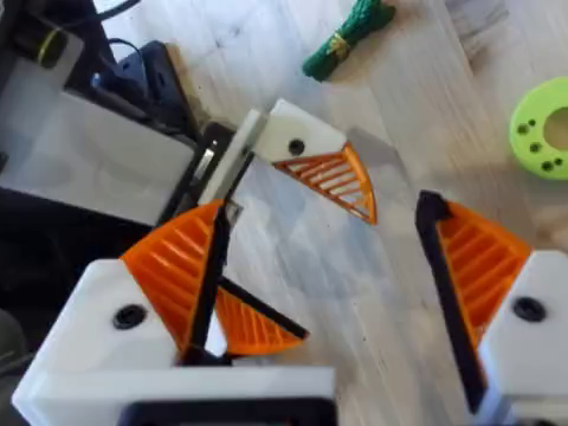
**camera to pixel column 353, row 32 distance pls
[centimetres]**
Its depth is about 41.3 centimetres.

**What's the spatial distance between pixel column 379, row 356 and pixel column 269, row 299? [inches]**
Roughly 5.2 inches in a straight line.

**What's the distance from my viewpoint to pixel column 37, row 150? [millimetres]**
219 millimetres or so.

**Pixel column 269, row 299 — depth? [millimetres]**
Its depth is about 488 millimetres.

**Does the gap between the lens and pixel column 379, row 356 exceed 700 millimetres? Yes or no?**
no

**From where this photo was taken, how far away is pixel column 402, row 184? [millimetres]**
Its depth is about 425 millimetres.

